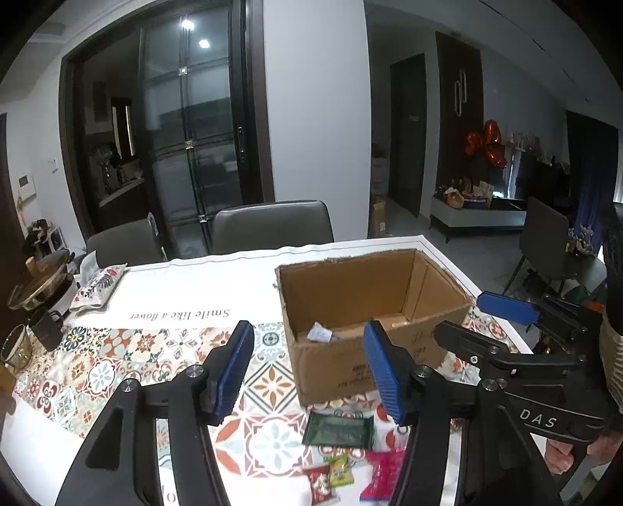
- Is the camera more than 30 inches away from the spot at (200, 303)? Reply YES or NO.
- NO
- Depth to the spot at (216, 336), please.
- ~16.6 inches
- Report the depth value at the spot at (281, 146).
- ~48.0 inches
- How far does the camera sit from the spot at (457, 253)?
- ~78.4 inches
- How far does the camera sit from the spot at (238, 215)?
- ~27.9 inches
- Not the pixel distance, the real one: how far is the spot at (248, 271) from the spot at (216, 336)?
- ~8.6 inches
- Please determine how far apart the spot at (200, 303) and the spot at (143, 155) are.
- ~52.4 inches
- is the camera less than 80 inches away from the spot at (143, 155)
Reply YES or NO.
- YES
